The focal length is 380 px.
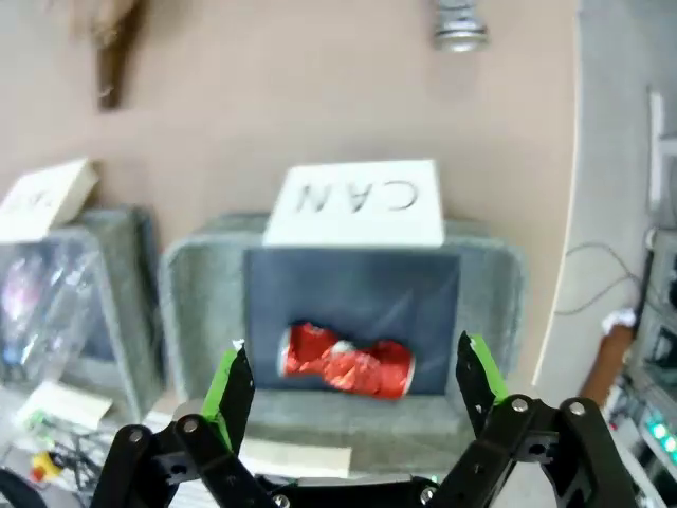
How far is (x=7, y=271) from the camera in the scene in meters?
0.392

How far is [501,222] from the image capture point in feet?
1.166

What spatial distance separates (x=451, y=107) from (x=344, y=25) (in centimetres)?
12.9

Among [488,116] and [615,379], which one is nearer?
[488,116]

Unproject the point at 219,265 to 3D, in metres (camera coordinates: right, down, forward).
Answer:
(-0.115, 0.004, 0.359)

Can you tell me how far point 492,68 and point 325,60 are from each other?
16.1cm

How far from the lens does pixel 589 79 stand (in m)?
1.061

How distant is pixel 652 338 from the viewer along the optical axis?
1.108 metres

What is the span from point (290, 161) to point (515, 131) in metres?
0.221

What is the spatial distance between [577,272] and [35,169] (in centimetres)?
154.7

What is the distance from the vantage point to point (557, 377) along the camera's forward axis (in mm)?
1354

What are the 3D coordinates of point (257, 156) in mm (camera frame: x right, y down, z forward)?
(-79, -101, 359)

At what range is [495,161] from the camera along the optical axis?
0.341 meters

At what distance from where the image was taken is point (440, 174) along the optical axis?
34.9cm

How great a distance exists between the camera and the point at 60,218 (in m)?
0.306

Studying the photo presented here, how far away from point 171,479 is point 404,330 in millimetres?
311

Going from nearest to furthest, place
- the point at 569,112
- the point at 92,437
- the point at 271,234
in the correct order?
the point at 271,234 < the point at 569,112 < the point at 92,437

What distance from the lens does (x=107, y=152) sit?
14.51 inches

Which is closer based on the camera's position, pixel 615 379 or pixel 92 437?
pixel 92 437

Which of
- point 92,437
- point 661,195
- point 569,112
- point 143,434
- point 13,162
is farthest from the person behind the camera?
point 661,195

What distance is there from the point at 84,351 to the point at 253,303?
0.268 metres

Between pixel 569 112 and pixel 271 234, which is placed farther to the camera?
pixel 569 112

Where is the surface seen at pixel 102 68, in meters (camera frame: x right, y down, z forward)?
(-0.246, -0.200, 0.311)
